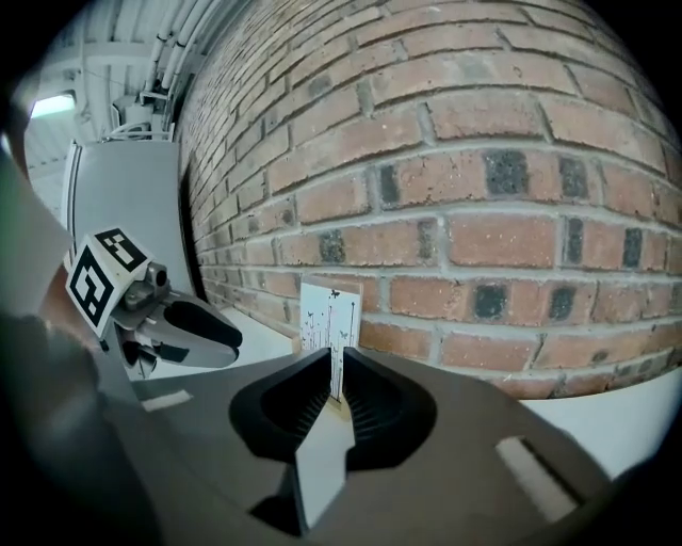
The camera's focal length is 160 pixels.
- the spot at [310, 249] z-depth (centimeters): 22.4
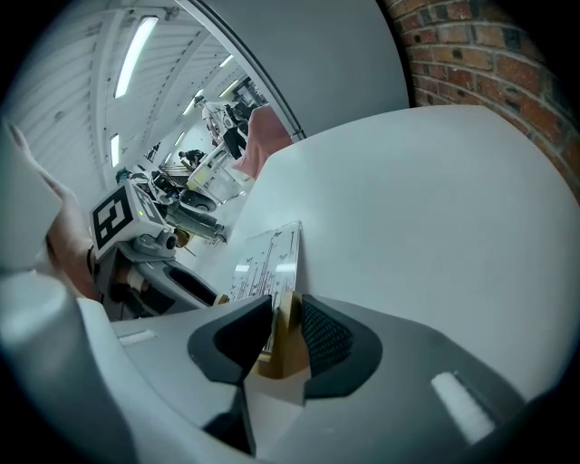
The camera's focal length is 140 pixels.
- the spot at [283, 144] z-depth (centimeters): 102.5
